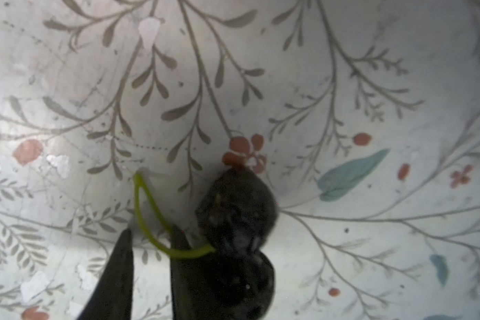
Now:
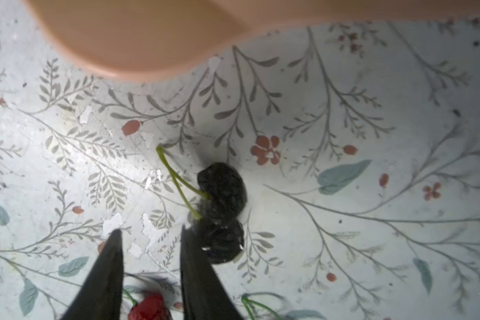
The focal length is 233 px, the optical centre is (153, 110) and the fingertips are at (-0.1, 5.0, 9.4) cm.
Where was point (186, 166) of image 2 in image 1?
[128, 195]
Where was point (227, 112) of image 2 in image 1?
[182, 109]
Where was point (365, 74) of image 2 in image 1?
[388, 25]
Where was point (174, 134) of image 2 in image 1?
[103, 153]
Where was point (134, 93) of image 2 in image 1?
[21, 96]
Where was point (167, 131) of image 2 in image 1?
[89, 150]
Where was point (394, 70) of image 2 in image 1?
[431, 14]
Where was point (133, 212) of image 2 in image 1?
[62, 266]
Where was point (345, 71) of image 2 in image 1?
[359, 23]
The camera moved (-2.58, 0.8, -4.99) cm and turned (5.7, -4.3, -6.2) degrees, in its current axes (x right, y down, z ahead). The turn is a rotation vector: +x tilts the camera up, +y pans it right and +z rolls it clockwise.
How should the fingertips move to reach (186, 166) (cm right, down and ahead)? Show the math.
In image 1: (128, 195)
Lens distortion: small
With the camera's turn undone = (128, 195) rotated by (-5.7, 4.3, 6.2) degrees = (134, 219)
Disparity in y = 219 - 166 = 53 px
Pixels from centre = 219 - 110 = 109 px
Depth = (focal length * move down - pixels from centre * move ahead) / disparity = (233 * 0.8 - 109 * (-4.99)) / 53 = (186.4 - (-543.91)) / 53 = 730.31 / 53 = 13.8 cm
Right of the camera: about 1.9 cm
Down from the camera: about 3.1 cm
Offset = (right, down, depth) - fingertips = (1.9, 3.1, 13.8) - (-0.1, 5.0, 9.4) = (2.0, -1.9, 4.4) cm
Between the fingers? no
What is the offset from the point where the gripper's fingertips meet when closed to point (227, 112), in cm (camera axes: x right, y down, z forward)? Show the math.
In image 1: (182, 109)
Lens distortion: small
With the camera's turn undone = (182, 109) rotated by (-5.7, 4.3, 6.2) degrees = (199, 137)
Disparity in x = 199 - 227 = -28 px
Pixels from centre = 199 - 153 = 46 px
Depth = (focal length * move right - pixels from centre * move ahead) / disparity = (233 * (-2.58) - 46 * (-4.99)) / (-28) = (-601.14 - (-229.54)) / (-28) = -371.6 / (-28) = 13.3 cm
Right of the camera = (x - centre x) * depth / focal length = (227 - 153) * 13.3 / 233 = 4.2 cm
Down from the camera = (y - centre y) * depth / focal length = (112 - 110) * 13.3 / 233 = 0.1 cm
Offset = (right, down, depth) - fingertips = (4.2, 0.1, 13.3) - (-0.1, 5.0, 9.4) = (4.3, -4.9, 3.9) cm
Between the fingers? no
